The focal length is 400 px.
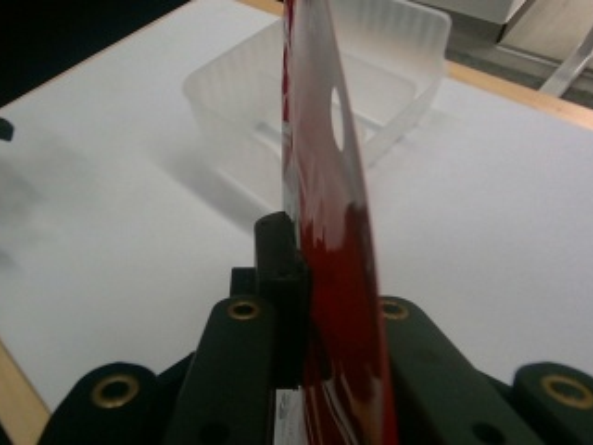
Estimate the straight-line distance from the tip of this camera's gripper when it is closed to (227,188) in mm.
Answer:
281

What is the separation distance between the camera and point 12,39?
68.3 centimetres

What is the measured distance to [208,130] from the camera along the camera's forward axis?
34.3 centimetres

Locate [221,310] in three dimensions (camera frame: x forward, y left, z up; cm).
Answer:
(7.4, 1.4, -1.6)

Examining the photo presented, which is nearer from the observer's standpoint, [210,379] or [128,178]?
[210,379]

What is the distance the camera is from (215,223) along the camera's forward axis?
1.178ft

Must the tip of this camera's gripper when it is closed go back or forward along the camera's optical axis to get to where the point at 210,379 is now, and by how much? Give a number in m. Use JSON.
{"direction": "back", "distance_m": 0.057}

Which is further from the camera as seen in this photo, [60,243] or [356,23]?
[356,23]

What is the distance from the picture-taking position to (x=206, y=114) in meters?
0.320

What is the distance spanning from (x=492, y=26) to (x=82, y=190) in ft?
5.423

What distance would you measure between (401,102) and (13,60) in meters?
0.730

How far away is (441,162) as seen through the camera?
399mm

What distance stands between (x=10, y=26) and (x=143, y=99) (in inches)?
17.18

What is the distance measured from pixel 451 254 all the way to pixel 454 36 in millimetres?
1563

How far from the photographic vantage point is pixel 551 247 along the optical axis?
1.128ft

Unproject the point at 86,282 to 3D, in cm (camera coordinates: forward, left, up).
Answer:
(32.4, 17.7, -5.1)

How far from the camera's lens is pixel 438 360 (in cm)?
6.3

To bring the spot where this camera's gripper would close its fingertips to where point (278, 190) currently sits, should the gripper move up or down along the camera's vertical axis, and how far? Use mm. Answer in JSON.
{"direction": "up", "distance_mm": 33}

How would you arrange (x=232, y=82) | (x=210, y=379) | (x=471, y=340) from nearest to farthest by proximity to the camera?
(x=210, y=379) → (x=471, y=340) → (x=232, y=82)

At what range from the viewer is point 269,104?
0.431 metres

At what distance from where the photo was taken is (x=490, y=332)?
302 millimetres

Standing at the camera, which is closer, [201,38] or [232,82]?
[232,82]

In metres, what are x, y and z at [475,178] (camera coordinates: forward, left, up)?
(0.387, -0.163, 0.040)

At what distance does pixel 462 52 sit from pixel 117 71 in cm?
142.8

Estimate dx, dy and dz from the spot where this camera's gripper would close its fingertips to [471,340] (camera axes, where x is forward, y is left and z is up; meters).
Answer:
(0.186, -0.126, -0.077)

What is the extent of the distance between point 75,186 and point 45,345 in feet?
0.540

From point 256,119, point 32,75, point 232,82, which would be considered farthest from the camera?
point 32,75
